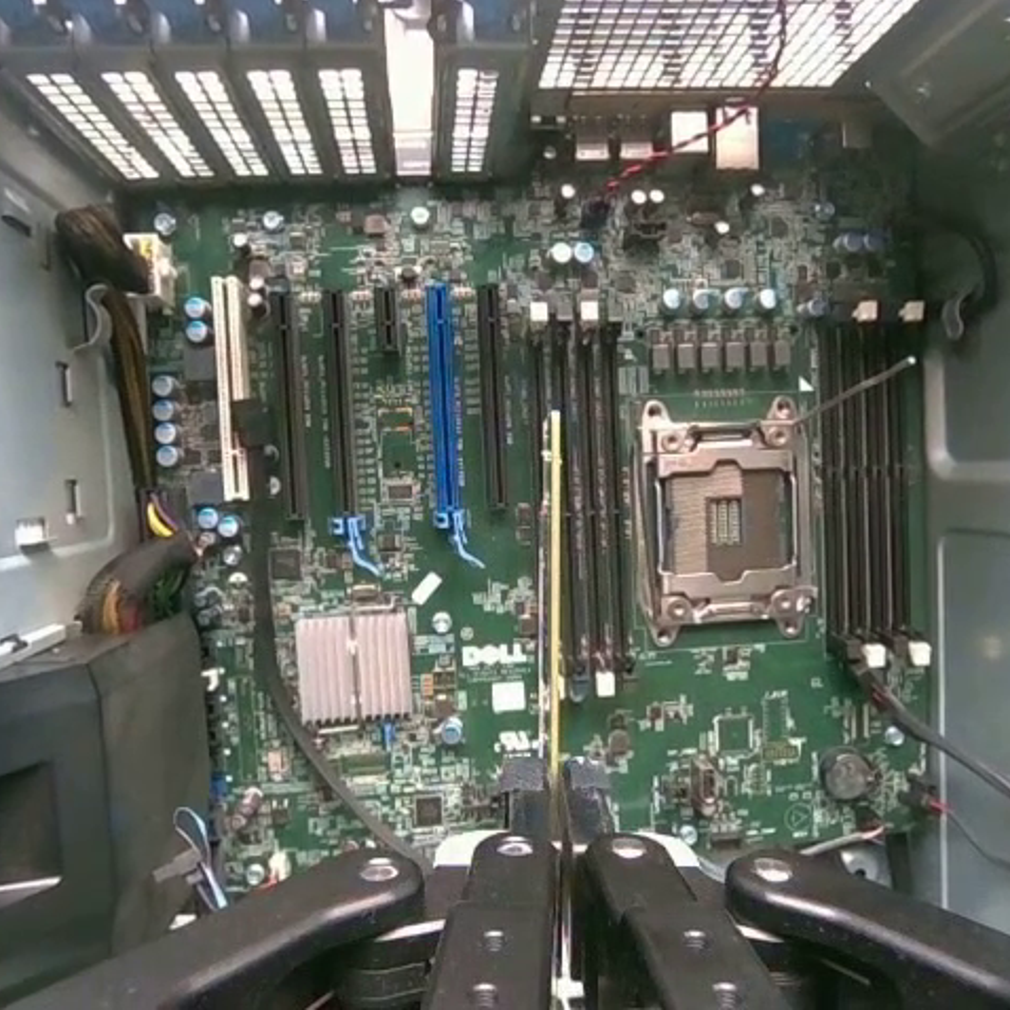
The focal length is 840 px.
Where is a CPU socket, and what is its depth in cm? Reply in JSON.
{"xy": [721, 487], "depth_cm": 34.9}
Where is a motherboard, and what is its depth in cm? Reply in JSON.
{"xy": [451, 353], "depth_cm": 33.4}
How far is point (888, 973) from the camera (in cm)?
8.6
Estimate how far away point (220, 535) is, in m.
0.329
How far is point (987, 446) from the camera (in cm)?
32.7
